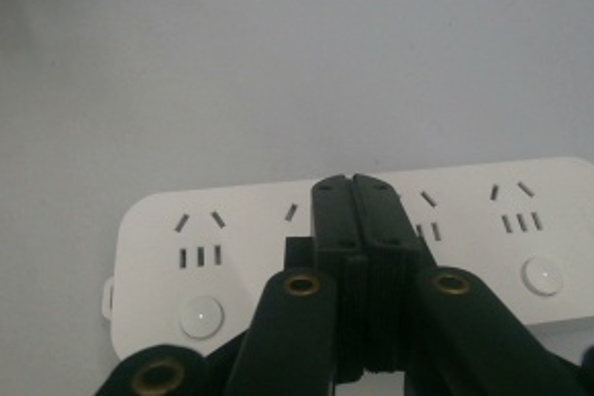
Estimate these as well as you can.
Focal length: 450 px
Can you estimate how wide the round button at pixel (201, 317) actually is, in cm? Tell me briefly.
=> The breadth of the round button at pixel (201, 317) is about 1.5 cm.
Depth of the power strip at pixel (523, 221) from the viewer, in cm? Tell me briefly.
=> Looking through the camera, the power strip at pixel (523, 221) is about 17.8 cm away.
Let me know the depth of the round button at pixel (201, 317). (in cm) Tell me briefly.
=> Measured from the camera, the round button at pixel (201, 317) is 15.4 cm away.
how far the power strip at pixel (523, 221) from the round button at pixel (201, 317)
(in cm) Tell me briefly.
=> The power strip at pixel (523, 221) and the round button at pixel (201, 317) are 13.0 cm apart.
